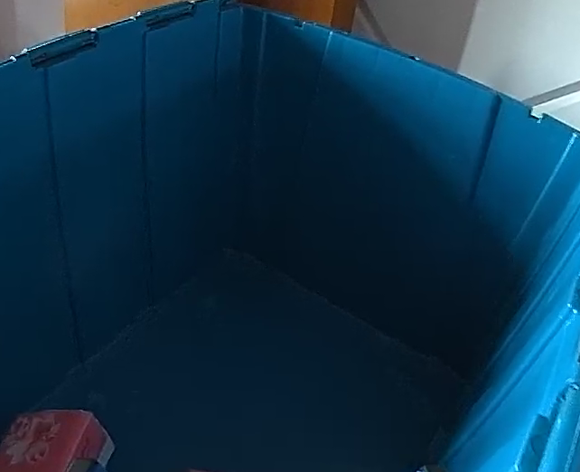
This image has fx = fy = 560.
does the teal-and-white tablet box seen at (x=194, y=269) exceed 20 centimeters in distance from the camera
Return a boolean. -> This photo doesn't show any teal-and-white tablet box.
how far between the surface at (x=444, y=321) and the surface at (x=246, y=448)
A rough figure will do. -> 24 centimeters.
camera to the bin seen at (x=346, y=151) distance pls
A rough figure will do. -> 53 centimeters.
